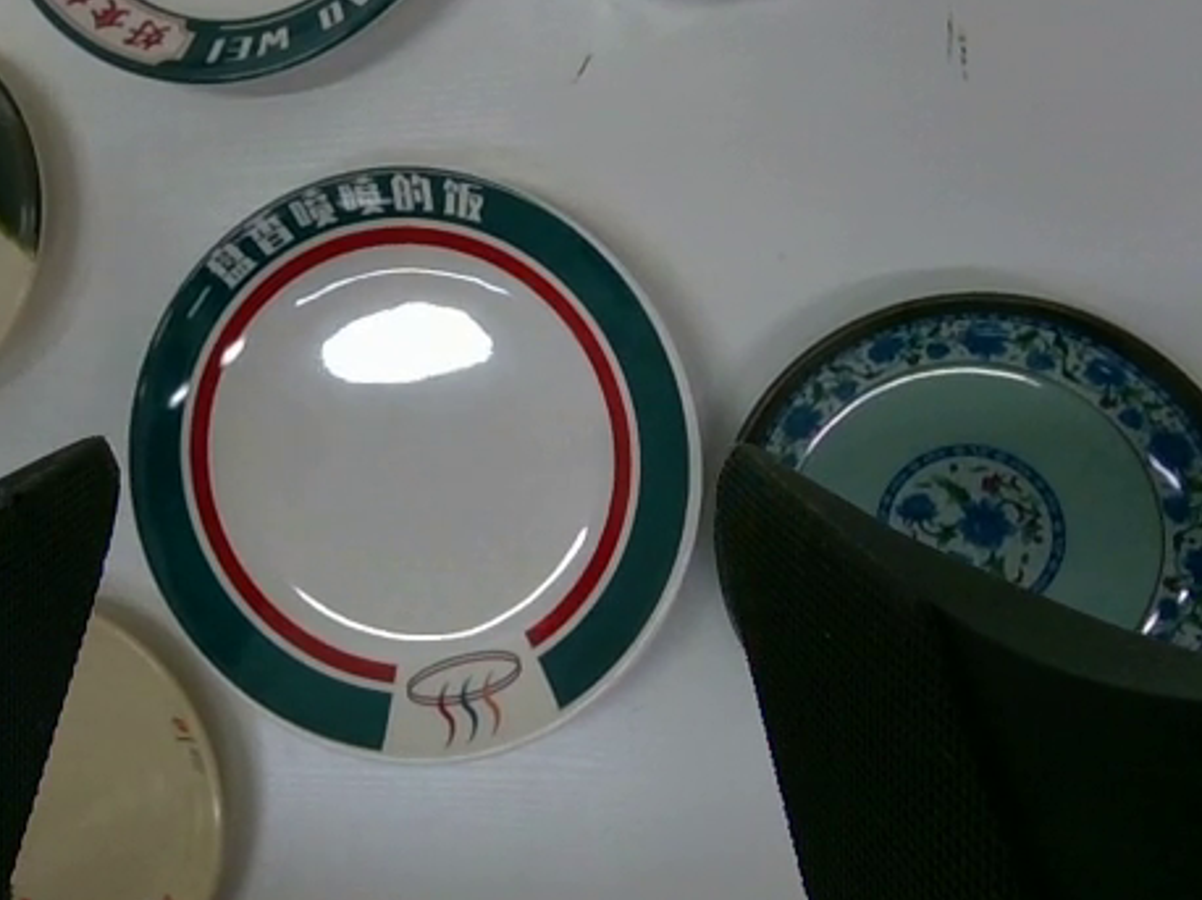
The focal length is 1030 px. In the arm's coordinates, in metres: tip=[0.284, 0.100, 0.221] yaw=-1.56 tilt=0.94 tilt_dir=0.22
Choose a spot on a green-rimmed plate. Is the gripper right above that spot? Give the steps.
Green-rimmed plate: pixel (415, 465)
Spot straight below the gripper: (603, 413)
Gap right in the image ≈ -0.066 m
Gap up in the image ≈ -0.019 m
Image right, in the arm's axes = (cos(yaw), sin(yaw)) = (cos(-1.56), sin(-1.56)) = (0.011, -1.000)
Image up, in the arm's axes = (-sin(yaw), cos(yaw)) = (1.000, 0.011)
Move = gap right * image right + gap up * image up = -0.066 * (0.011, -1.000) + (-0.019) * (1.000, 0.011) = (-0.020, 0.066) m
Goal = tip + move = (0.284, 0.100) + (-0.020, 0.066) = (0.264, 0.166) m
Length of the move = sqrt((-0.020)^2 + 0.066^2) = 0.069 m
Lined up (within 0.02 m)? 0.069 >= 0.02, so no
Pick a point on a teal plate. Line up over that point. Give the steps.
Teal plate: pixel (1011, 431)
Spot straight below the gripper: (603, 413)
Gap right in the image ≈ 0.124 m
Gap up in the image ≈ -0.005 m
Image right, in the arm's axes = (cos(yaw), sin(yaw)) = (cos(-1.56), sin(-1.56)) = (0.011, -1.000)
Image up, in the arm's axes = (-sin(yaw), cos(yaw)) = (1.000, 0.011)
Move = gap right * image right + gap up * image up = 0.124 * (0.011, -1.000) + (-0.005) * (1.000, 0.011) = (-0.004, -0.124) m
Goal = tip + move = (0.284, 0.100) + (-0.004, -0.124) = (0.280, -0.024) m
Length of the move = sqrt((-0.004)^2 + (-0.124)^2) = 0.124 m
Lined up before the move (within 0.02 m)? 0.124 >= 0.02, so no
